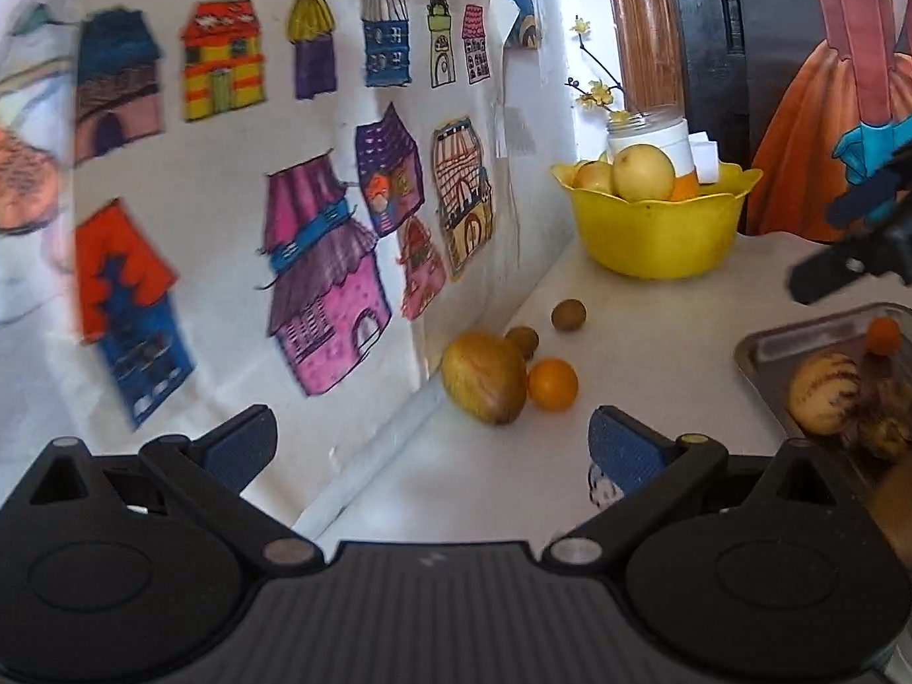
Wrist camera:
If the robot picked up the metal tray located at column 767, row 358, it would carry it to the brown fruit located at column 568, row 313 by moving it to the left in the frame.
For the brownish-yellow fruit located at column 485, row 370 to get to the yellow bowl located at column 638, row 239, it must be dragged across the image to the right.
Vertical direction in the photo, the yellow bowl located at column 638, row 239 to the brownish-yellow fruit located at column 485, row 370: down.
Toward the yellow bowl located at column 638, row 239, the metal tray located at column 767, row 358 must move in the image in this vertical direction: up.
